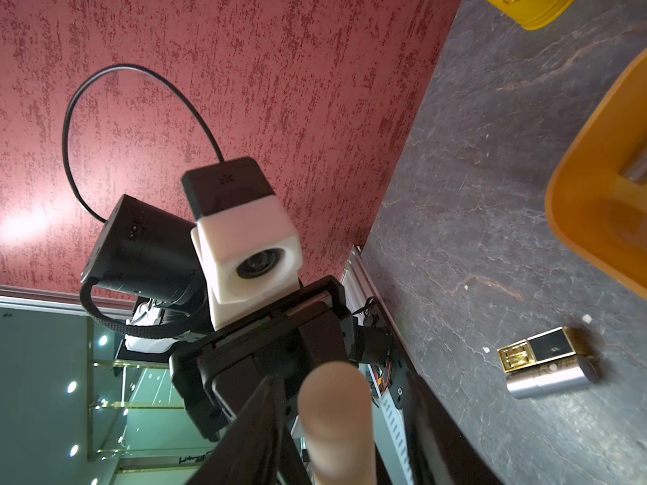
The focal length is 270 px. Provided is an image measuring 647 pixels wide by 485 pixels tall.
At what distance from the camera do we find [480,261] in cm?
36.3

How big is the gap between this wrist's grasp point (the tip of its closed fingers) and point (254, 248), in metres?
0.056

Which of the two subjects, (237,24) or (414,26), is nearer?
(237,24)

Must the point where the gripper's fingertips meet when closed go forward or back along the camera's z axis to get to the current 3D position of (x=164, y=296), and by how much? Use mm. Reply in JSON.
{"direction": "forward", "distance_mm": 97}

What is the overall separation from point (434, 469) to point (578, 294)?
0.931ft

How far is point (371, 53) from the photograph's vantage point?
58.3 cm

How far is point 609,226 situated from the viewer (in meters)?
0.228

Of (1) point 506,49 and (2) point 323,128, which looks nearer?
(1) point 506,49

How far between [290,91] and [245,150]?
6.23 inches

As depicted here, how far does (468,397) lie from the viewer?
34.3 cm

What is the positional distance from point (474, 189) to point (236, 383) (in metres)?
0.399

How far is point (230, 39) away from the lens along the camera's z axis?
1.755 ft

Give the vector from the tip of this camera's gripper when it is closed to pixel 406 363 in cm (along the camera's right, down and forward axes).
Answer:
(13.5, 14.2, 36.1)

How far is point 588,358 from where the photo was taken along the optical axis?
0.233 m

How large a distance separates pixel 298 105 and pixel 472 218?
16.98 inches

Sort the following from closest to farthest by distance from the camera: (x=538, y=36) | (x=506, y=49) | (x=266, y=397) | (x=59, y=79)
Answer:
(x=266, y=397), (x=538, y=36), (x=506, y=49), (x=59, y=79)

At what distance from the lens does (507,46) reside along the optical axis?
38.1 centimetres

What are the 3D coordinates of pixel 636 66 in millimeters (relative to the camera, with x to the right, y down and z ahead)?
(231, -121, 184)

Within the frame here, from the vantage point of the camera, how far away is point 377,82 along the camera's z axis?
61.1 centimetres

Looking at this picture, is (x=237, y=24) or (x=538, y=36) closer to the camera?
(x=538, y=36)

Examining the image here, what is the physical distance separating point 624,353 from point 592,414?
0.058 meters

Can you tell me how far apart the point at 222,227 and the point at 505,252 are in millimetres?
352

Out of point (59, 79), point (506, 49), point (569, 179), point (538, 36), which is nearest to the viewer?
point (569, 179)

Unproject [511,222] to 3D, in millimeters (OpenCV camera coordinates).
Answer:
(237, -23, 328)

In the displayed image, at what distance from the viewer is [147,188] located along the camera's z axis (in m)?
0.631

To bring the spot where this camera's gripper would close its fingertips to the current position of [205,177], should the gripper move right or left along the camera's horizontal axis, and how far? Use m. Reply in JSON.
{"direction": "left", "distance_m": 0.051}

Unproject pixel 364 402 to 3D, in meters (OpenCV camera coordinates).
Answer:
(0.011, 0.039, 0.072)
